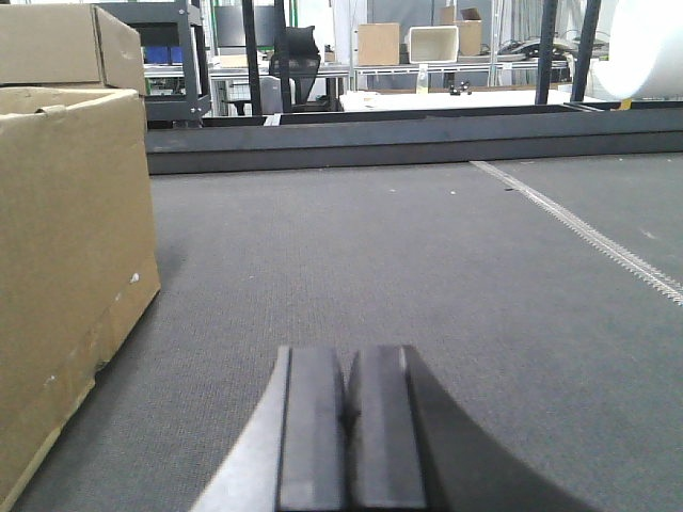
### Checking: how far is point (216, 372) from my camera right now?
39.0 cm.

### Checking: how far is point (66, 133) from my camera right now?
33.0 cm.

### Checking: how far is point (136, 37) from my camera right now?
101.0 cm.

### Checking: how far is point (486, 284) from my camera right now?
51.6 cm.

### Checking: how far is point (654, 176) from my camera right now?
87.0 cm.

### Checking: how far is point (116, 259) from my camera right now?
40.7 cm.

